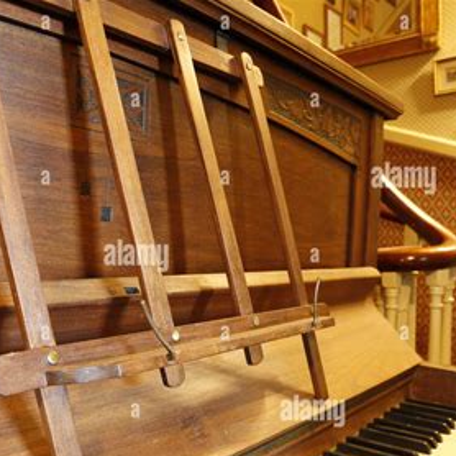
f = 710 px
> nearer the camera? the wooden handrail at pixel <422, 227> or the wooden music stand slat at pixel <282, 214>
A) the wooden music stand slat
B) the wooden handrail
A)
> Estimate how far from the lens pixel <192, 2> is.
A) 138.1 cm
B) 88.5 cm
B)
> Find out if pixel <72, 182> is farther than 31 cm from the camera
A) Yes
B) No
A)
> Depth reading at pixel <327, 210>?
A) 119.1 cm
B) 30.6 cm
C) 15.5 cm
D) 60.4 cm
A)
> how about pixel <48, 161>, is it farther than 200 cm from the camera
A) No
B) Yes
A)
